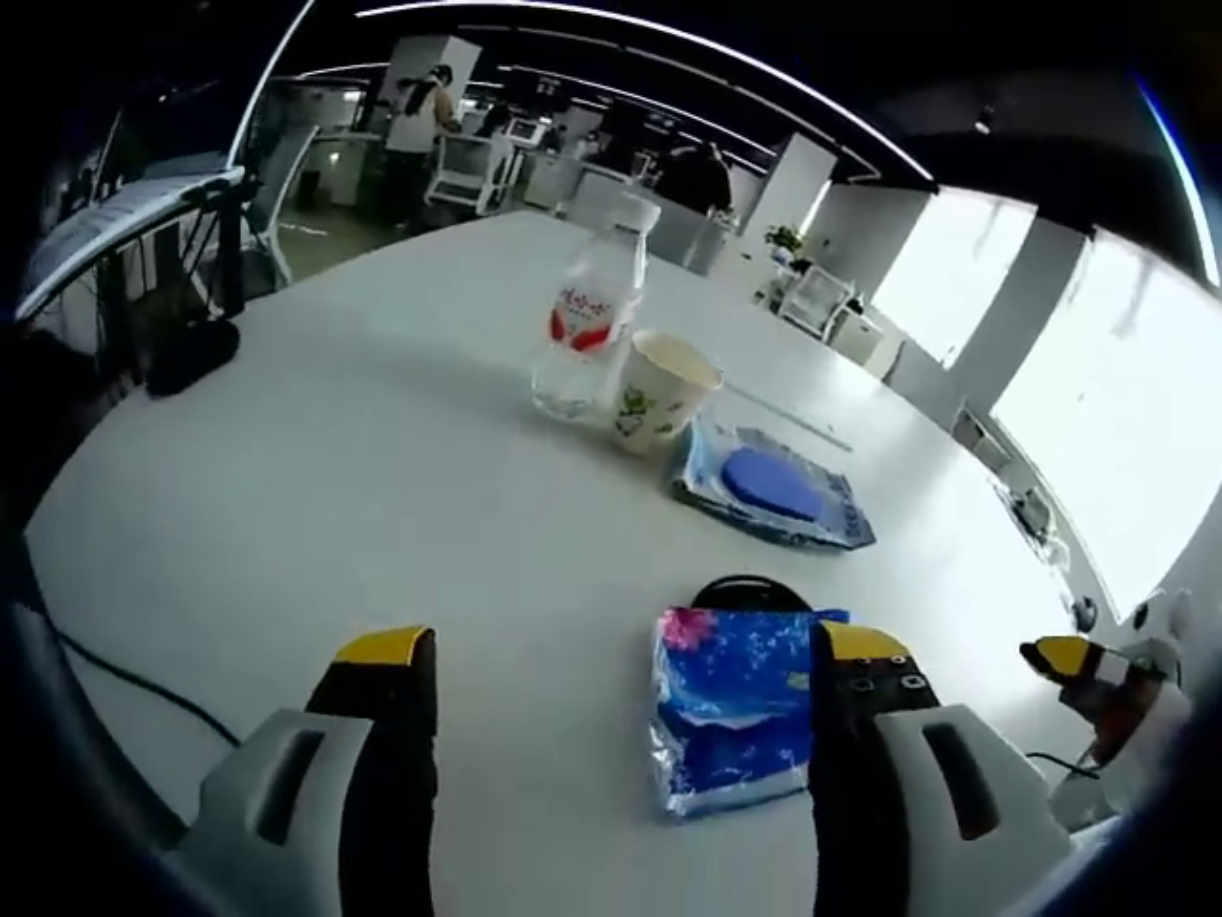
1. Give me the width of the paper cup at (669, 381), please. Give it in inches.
About 2.4 inches across.
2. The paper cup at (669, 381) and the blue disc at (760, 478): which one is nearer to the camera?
I'd say the paper cup.
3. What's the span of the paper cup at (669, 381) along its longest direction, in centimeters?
I'd guess 9.3 centimeters.
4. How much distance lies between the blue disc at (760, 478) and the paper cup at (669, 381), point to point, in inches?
approx 5.4 inches
